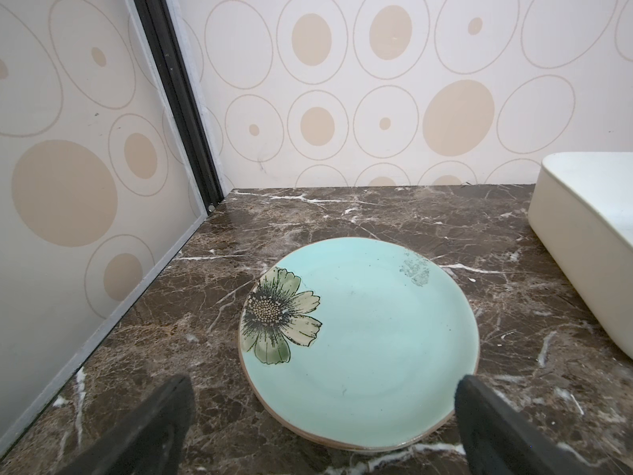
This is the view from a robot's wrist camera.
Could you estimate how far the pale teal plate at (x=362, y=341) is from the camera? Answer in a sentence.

From where the picture was taken, the pale teal plate at (x=362, y=341) is about 22.9 cm away.

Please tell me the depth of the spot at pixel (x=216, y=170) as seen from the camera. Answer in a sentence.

In camera coordinates, the spot at pixel (x=216, y=170) has a depth of 51.2 cm.

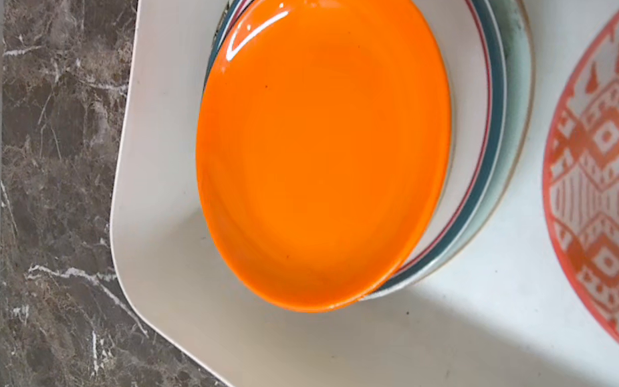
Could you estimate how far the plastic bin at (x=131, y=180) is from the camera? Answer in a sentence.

From where the picture was taken, the plastic bin at (x=131, y=180) is about 27.9 cm away.

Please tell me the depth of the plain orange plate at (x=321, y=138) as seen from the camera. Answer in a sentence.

In camera coordinates, the plain orange plate at (x=321, y=138) has a depth of 22.2 cm.

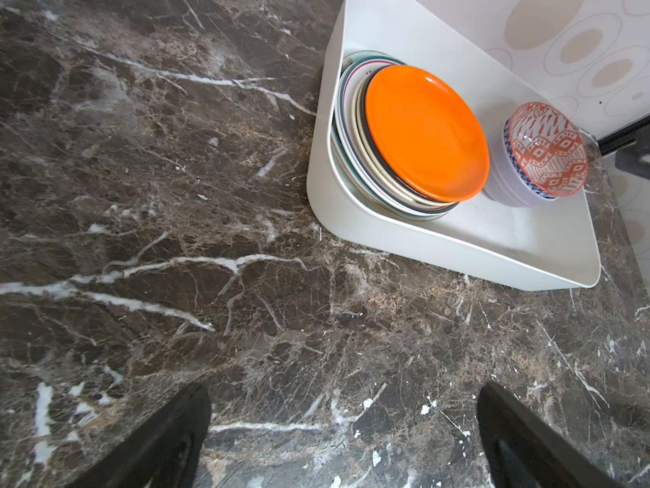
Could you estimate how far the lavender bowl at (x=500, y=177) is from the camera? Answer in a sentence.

From where the picture was taken, the lavender bowl at (x=500, y=177) is about 32.3 cm away.

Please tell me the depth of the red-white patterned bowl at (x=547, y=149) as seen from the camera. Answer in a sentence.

In camera coordinates, the red-white patterned bowl at (x=547, y=149) has a depth of 35.4 cm.

